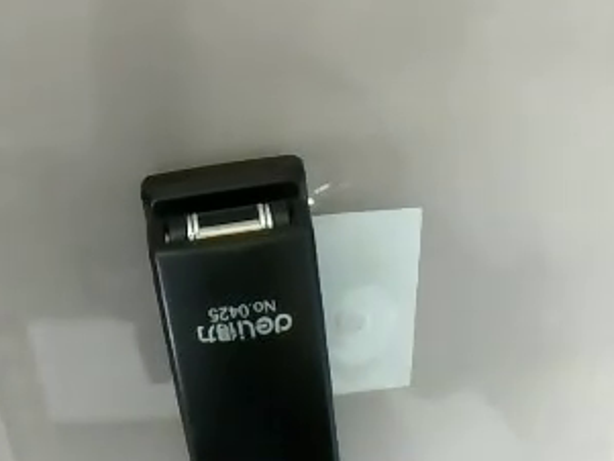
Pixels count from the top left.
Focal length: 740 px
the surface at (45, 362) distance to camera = 16.4 centimeters
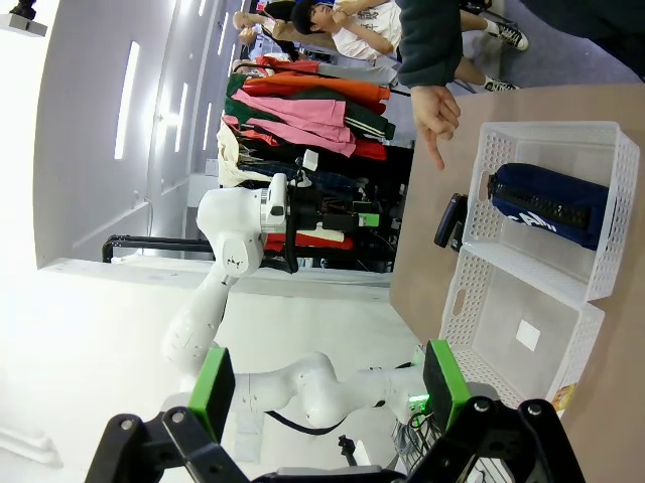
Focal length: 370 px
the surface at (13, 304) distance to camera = 171.4 centimeters
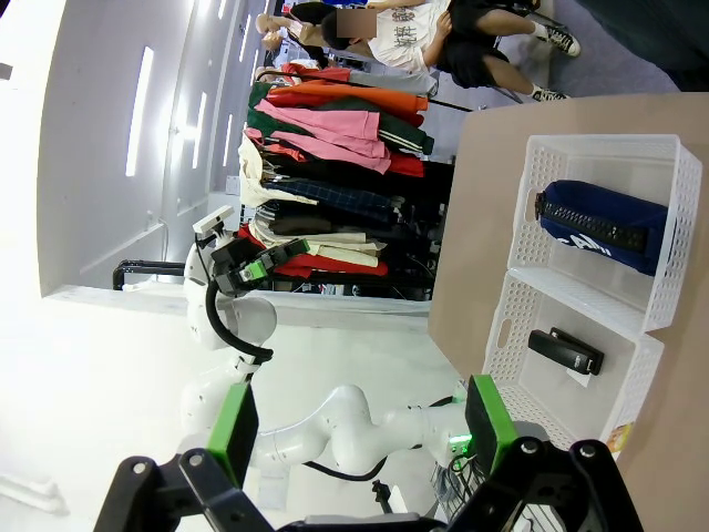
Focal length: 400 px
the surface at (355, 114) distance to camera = 174.2 centimeters
